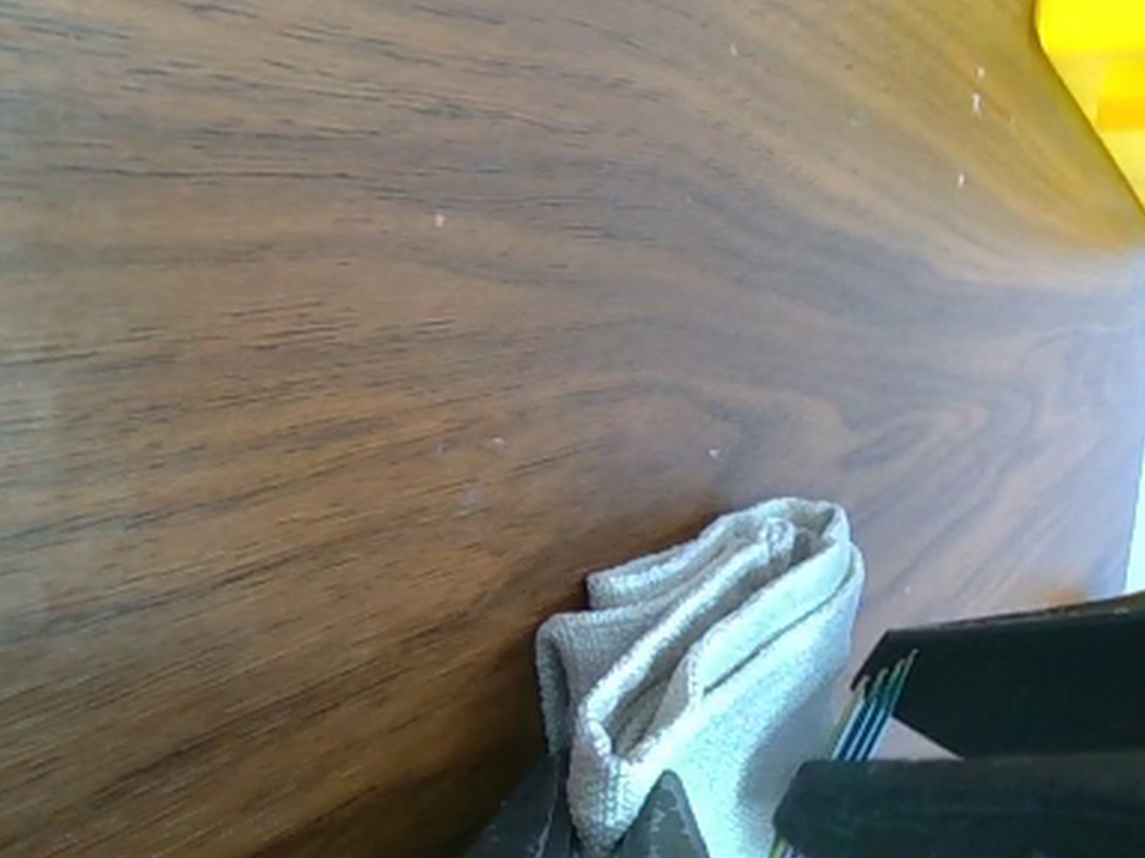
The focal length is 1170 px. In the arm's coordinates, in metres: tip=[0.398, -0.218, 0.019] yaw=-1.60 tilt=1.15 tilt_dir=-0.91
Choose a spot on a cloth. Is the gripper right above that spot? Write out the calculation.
Cloth: pixel (705, 650)
Where the gripper would land: (545, 777)
Gap right in the image ≈ 0.000 m
Gap up in the image ≈ 0.020 m
Image right, in the arm's axes = (cos(yaw), sin(yaw)) = (cos(-1.60), sin(-1.60)) = (-0.029, -1.000)
Image up, in the arm's axes = (-sin(yaw), cos(yaw)) = (1.000, -0.029)
Move = gap right × image right + gap up × image up = 0.000 × (-0.029, -1.000) + 0.020 × (1.000, -0.029) = (0.020, -0.001) m
Goal = tip + move = (0.398, -0.218) + (0.020, -0.001) = (0.418, -0.219) m
Distance to move = √(0.020² + (-0.001)²) = 0.02002 m
Lined up (within 0.02 m)? 0.02002 ≥ 0.02, so no
